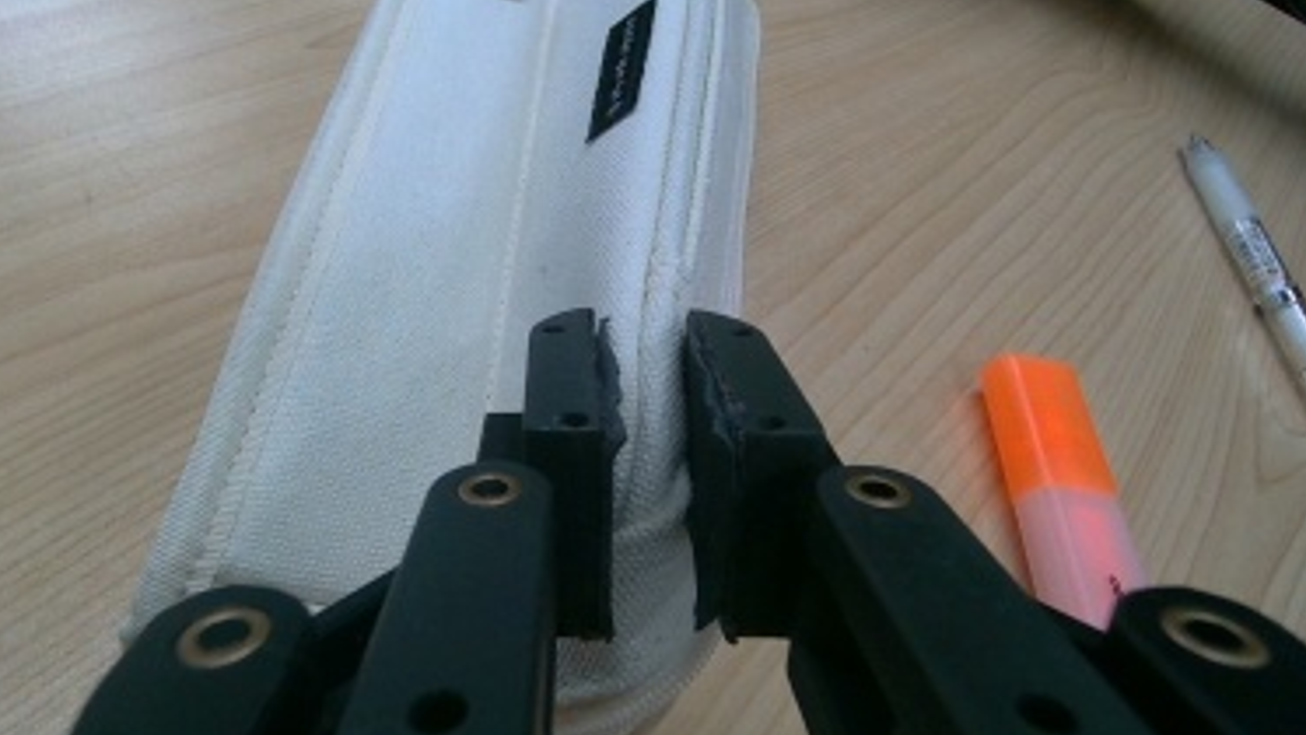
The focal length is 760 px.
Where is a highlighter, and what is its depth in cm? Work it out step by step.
Location: (1059, 474)
Edges: (1013, 505), (1110, 473)
Size in the image = sqrt((1110 - 1013)^2 + (505 - 473)^2) = 102 px
Physical size ≈ 2.5 cm
Distance = focal length * physical size / size in the image = 760 * 2.5 / 102 = 18.6 cm
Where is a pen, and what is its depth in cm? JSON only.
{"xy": [1290, 320], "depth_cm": 25.0}
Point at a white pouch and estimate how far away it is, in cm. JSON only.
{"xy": [593, 204], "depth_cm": 14.7}
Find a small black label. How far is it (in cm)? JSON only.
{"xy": [631, 33], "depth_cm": 17.5}
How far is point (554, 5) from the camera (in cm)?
21.6
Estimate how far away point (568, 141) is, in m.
0.17
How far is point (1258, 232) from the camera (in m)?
0.27
